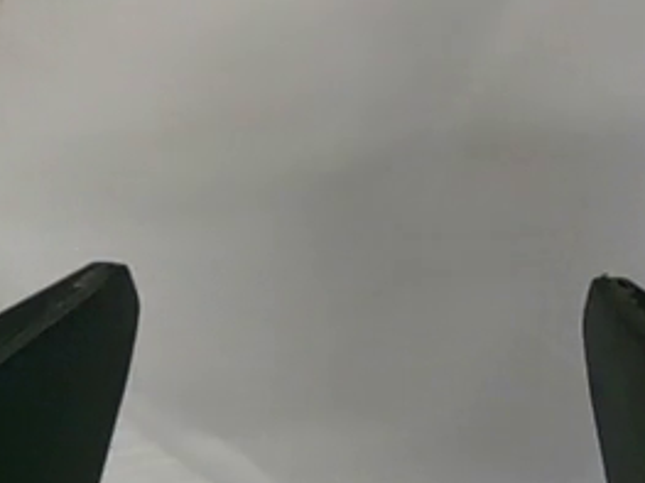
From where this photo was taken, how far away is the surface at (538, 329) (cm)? 24 centimeters.
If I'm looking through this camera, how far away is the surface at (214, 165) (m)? 0.24 meters.
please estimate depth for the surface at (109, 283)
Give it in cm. 14 centimeters.
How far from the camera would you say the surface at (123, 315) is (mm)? 152 millimeters.
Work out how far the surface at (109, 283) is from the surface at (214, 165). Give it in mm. 100 millimeters.
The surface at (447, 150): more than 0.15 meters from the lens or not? Yes.
